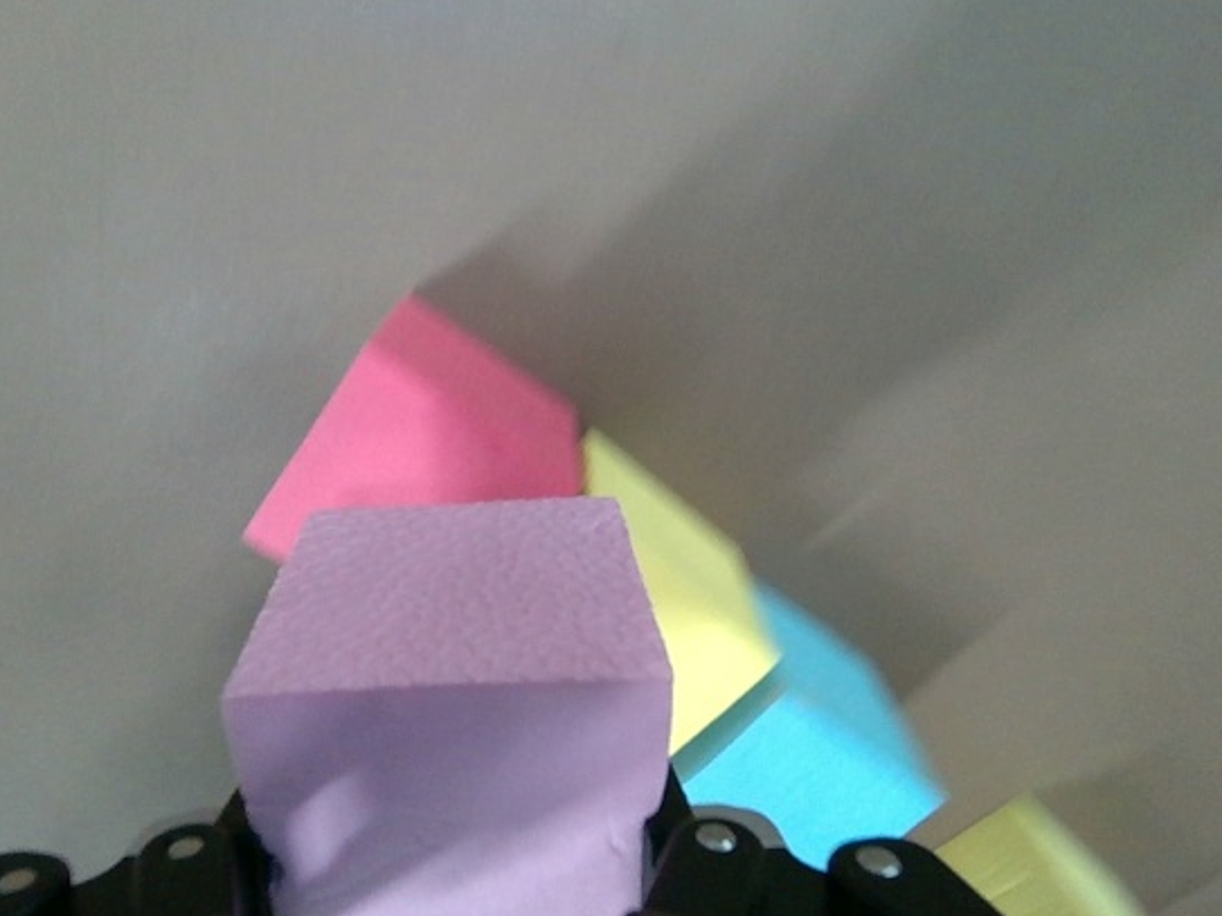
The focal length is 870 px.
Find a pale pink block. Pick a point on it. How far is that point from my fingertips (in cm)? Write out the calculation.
Where the fingertips would meet: at (468, 750), depth ≈ 16.4 cm
Pale pink block: at (446, 694), depth ≈ 11.2 cm
Forward = object depth - fingertip depth = 11.2 - 16.4 = -5.2 cm
Right of the fingertips ≈ 0.1 cm
Down from the fingertips ≈ -2.6 cm
Straight-line distance = sqrt(forward^2 + right^2 + down^2) = sqrt((-5.2)^2 + 0.1^2 + (-2.6)^2) = 5.8 cm
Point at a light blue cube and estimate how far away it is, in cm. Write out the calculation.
Pixel: (818, 750)
Opposite edges: (742, 701), (936, 804)
Span in the image = sqrt((936 - 742)^2 + (804 - 701)^2) = 220 px
Physical span ≈ 5.9 cm
Distance = focal length * physical span / span in the image = 870 * 5.9 / 220 = 23.3 cm
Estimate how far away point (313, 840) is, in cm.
11.8
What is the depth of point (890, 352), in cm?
24.8
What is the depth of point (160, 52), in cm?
22.9
